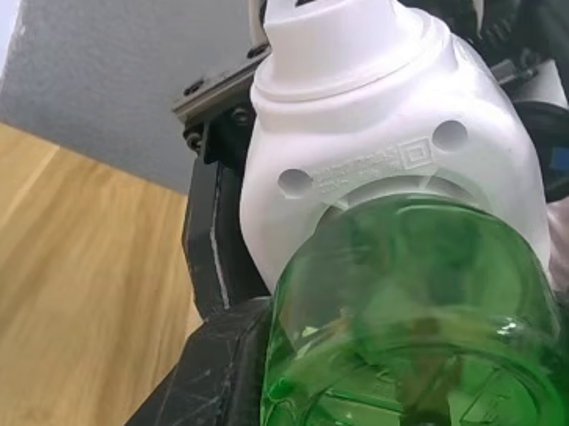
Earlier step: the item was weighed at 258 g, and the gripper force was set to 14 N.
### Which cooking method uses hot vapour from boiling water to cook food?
Steaming

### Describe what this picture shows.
A close-up of a white plastic device with a green translucent container, next to black gripper parts, with a wood-grain surface and a grey surface behind.

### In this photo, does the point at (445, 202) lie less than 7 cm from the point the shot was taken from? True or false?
false

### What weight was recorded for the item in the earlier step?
258 g

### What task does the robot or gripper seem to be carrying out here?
It seems to be handling a white plastic device with a green see-through container attached.

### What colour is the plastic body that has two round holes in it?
White

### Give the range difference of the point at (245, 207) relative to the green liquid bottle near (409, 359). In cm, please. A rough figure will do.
~3 cm

